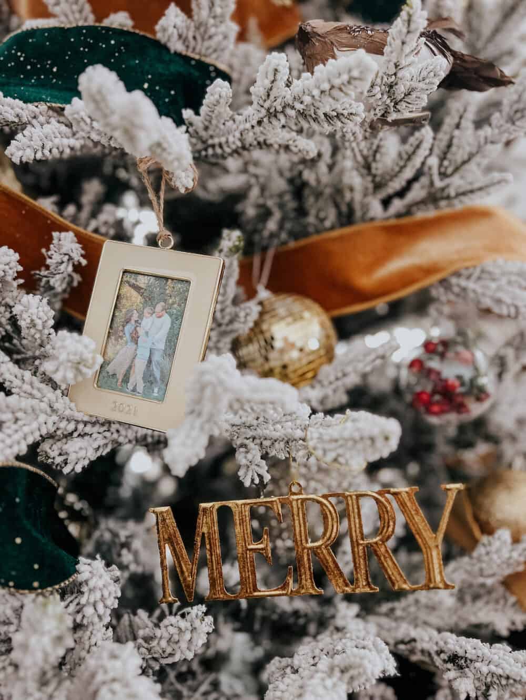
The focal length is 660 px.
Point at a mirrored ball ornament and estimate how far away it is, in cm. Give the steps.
Position in the image: (287, 340)
Endpoints: (236, 361), (332, 323)
Size in pixels = √((332 - 236)² + (361 - 323)²) = 103 px
Physical size ≈ 6.5 cm
Distance = focal length × physical size / size in pixels = 660 × 6.5 / 103 = 41.7 cm
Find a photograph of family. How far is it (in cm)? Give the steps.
Position in the image: (143, 334)
Endpoints: (129, 393), (157, 275)
Size in pixels = √((157 - 129)² + (393 - 275)²) = 121 px
Physical size ≈ 6.1 cm
Distance = focal length × physical size / size in pixels = 660 × 6.1 / 121 = 33.3 cm
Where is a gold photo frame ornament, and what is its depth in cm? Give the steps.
Position in the image: (182, 343)
Endpoints: (125, 421), (170, 250)
Size in pixels = √((170 - 125)² + (421 - 250)²) = 177 px
Physical size ≈ 8.9 cm
Distance = focal length × physical size / size in pixels = 660 × 8.9 / 177 = 33.2 cm
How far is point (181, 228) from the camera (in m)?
0.493
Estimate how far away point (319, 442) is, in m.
0.289
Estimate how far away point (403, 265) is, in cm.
44.9
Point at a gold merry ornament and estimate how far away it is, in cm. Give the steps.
Position in the image: (304, 544)
Endpoints: (161, 553), (443, 534)
Size in pixels = √((443 - 161)² + (553 - 534)²) = 283 px
Physical size ≈ 14.5 cm
Distance = focal length × physical size / size in pixels = 660 × 14.5 / 283 = 33.8 cm
